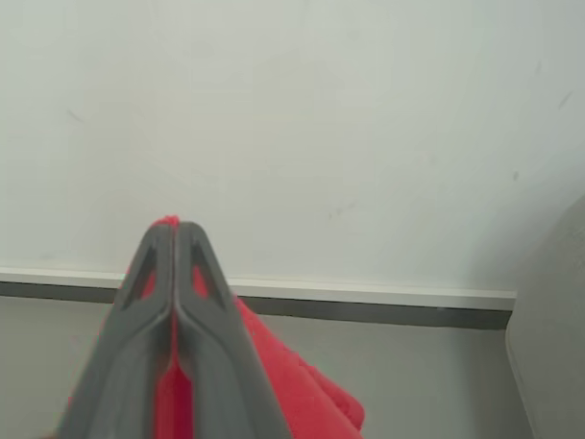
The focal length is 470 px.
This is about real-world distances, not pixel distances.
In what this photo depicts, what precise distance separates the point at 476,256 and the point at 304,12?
0.385 m

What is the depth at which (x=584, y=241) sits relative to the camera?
0.467 metres

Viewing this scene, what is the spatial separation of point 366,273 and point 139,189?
0.347 m

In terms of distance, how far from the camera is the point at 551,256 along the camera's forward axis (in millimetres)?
505

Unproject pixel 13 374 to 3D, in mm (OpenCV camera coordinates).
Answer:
(-433, 245, 666)

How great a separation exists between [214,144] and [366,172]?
195mm

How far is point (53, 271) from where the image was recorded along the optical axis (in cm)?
75.7

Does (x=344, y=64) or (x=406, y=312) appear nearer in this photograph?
(x=344, y=64)

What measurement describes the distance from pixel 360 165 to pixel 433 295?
0.731 feet

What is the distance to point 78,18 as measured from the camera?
0.536 meters

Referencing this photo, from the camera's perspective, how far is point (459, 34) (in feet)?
1.748

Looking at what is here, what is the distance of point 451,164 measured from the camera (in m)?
0.611

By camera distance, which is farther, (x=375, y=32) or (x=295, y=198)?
(x=295, y=198)

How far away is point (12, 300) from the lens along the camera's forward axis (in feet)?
2.596

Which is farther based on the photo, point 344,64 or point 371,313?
point 371,313

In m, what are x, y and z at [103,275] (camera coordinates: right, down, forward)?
(-0.316, 0.094, 0.750)

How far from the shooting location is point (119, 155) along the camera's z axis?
24.81 inches

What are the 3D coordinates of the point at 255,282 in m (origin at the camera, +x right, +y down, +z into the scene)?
(-0.058, 0.098, 0.728)

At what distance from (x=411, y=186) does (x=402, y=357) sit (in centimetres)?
24.4

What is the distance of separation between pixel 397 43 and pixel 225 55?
188 millimetres

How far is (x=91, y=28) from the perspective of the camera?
1.777ft
